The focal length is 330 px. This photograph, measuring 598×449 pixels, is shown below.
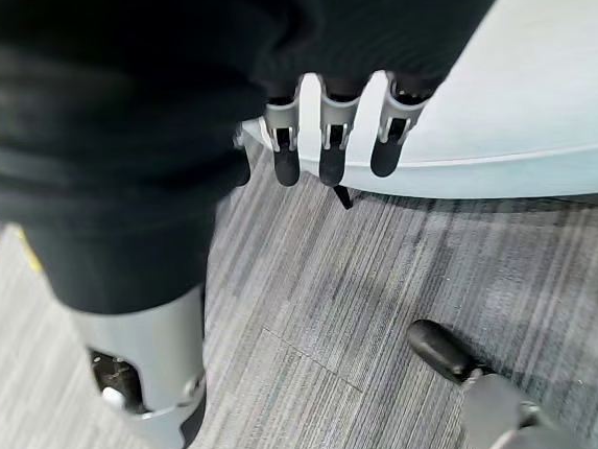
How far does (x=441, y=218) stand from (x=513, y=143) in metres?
0.368

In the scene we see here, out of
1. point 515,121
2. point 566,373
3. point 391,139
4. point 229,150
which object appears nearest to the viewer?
point 229,150

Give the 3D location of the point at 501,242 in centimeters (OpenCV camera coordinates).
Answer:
(34.9, 3.3, 60.0)

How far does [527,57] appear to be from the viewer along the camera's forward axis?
0.953 feet

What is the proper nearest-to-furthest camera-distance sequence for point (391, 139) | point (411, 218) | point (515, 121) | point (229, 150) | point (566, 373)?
point (229, 150) < point (391, 139) < point (515, 121) < point (566, 373) < point (411, 218)

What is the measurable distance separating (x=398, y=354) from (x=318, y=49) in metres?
0.632

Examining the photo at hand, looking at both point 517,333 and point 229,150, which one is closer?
point 229,150

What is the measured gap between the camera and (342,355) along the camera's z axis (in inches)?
25.71

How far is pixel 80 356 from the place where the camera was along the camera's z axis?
44.01 inches

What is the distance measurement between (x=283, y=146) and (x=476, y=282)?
0.555 metres

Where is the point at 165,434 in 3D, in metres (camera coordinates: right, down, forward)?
(-0.031, 0.049, 0.071)

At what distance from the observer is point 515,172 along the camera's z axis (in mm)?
340

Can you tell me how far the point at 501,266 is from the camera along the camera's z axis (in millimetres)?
587

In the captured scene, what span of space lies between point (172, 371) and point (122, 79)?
0.054 metres

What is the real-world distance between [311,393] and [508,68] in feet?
2.005

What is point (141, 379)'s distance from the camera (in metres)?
0.061

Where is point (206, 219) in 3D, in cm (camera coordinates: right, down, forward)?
(-1.8, -0.1, 6.2)

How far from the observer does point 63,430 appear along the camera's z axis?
1021 mm

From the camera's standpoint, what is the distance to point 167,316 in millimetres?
58

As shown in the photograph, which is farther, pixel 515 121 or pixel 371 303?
pixel 371 303

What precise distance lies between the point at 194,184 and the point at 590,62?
13.33 inches

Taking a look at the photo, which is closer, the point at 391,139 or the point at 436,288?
the point at 391,139

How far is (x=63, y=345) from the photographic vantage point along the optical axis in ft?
3.974
